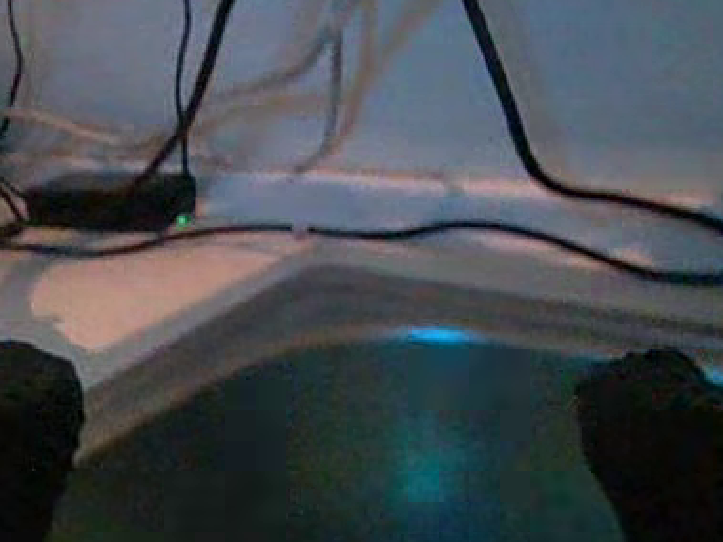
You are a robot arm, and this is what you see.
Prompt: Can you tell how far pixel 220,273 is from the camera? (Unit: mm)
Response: The depth is 471 millimetres.

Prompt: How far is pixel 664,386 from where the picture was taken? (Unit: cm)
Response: About 9.3 centimetres.

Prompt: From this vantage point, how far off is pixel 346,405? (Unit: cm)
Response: Around 38.7 centimetres.

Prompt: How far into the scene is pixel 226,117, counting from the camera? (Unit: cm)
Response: Approximately 53.9 centimetres.

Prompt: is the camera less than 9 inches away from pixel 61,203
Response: no

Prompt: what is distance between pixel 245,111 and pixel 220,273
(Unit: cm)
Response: Somewhere around 12.6 centimetres.

